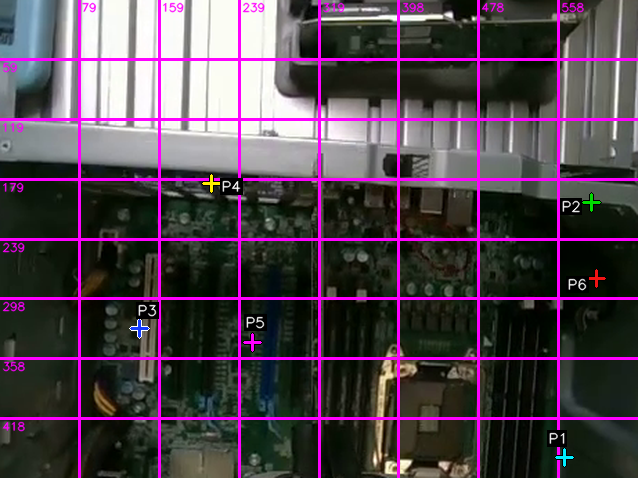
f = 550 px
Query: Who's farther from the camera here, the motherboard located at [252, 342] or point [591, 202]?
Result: motherboard located at [252, 342]
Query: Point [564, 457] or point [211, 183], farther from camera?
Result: point [564, 457]
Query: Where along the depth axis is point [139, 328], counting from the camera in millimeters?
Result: 367
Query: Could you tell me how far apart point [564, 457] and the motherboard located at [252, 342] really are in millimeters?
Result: 232
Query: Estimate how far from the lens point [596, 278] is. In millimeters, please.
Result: 366
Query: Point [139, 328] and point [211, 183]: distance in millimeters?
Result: 149
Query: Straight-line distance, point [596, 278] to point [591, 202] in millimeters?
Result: 128
